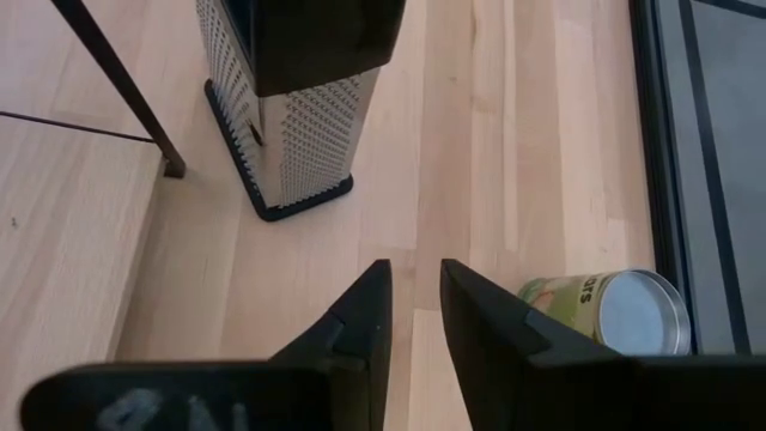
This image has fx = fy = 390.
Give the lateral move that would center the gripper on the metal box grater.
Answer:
left: 5.2 centimeters
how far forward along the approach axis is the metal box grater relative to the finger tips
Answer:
approximately 8.0 centimeters
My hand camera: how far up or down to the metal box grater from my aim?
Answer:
up: 3.3 centimeters
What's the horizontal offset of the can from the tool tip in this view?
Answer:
right: 13.9 centimeters
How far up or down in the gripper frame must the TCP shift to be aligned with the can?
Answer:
down: 8.5 centimeters
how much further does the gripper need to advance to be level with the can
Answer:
approximately 11.3 centimeters
